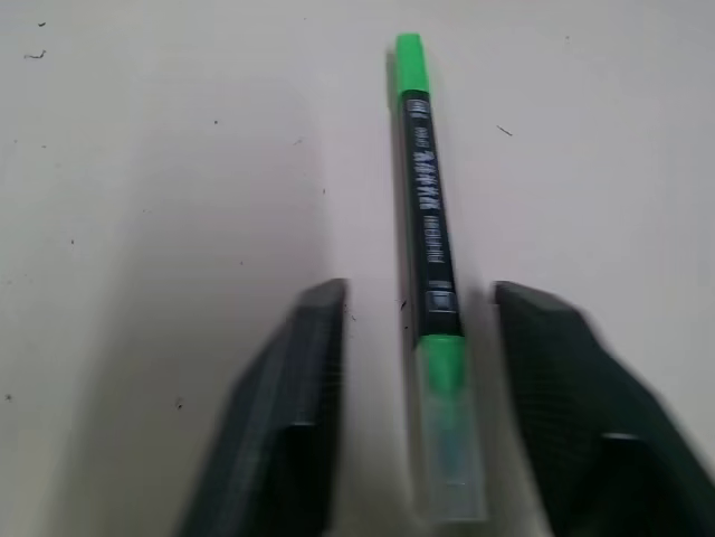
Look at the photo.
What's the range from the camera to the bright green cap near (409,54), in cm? Around 14.5 centimeters.
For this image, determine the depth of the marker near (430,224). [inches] Around 4.2 inches.
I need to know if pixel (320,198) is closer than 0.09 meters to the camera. No.
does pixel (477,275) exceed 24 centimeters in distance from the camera No.
